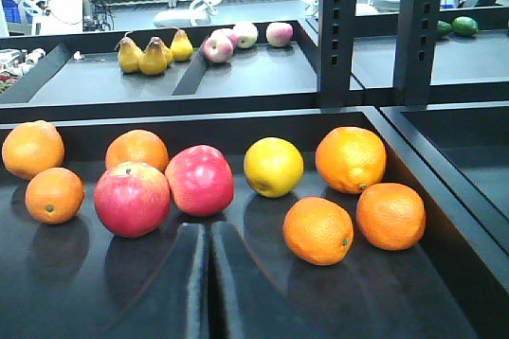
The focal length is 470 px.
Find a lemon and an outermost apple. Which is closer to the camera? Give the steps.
Lemon: at (274, 166), depth ≈ 63.8 cm
Outermost apple: at (133, 189), depth ≈ 57.3 cm
Comparison: 57.3 < 63.8
Closer to the camera: outermost apple
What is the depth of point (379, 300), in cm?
47.9
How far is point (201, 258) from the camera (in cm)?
9.7
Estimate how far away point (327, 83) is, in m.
0.801
